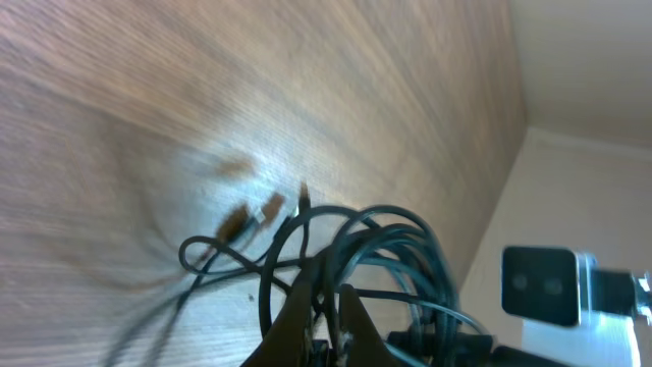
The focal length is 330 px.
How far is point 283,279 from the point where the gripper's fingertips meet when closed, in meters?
0.208

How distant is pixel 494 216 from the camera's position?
83.1 cm

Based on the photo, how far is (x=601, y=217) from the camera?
71.0 cm

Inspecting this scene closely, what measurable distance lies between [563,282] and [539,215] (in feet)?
2.355

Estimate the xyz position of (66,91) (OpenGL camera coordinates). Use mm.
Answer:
(-115, 41, -145)

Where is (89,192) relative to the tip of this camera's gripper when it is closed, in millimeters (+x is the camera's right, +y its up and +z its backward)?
(-117, 30, -68)

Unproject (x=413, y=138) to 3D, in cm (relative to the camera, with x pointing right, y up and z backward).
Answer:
(10.3, 5.5, -39.4)

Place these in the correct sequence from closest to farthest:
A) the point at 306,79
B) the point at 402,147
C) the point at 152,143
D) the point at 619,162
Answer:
the point at 152,143 → the point at 306,79 → the point at 402,147 → the point at 619,162

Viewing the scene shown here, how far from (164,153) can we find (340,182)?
0.548ft

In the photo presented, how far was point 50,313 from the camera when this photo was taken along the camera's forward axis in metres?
0.166

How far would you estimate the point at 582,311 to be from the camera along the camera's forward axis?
0.538ft

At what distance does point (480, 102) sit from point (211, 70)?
1.501 feet

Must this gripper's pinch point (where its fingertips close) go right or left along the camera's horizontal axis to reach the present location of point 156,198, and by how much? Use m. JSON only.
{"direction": "left", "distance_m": 0.097}

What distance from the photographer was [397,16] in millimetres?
302

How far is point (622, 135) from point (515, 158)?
8.10 inches

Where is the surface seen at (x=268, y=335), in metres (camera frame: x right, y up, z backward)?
(-0.011, -0.030, -0.064)

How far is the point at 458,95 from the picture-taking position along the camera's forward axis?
454 mm

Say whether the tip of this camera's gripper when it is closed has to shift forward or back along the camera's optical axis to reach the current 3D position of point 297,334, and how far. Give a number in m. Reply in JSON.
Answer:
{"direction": "back", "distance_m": 0.031}

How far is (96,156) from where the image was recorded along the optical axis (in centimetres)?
16.1

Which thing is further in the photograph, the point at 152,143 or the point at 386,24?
the point at 386,24

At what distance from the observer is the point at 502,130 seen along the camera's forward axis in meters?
0.665

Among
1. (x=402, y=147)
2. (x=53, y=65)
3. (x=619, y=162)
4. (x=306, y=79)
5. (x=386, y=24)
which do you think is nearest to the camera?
(x=53, y=65)

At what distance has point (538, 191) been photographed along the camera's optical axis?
0.794 m

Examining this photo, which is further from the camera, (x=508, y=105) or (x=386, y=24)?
(x=508, y=105)

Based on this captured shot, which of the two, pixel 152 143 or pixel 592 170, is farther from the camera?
pixel 592 170

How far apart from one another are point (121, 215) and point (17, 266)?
4.6cm

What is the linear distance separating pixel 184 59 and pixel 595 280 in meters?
0.243
